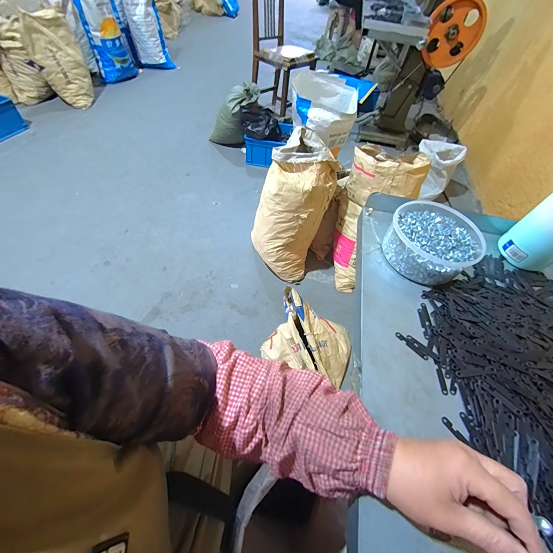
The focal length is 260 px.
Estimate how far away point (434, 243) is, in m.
0.448
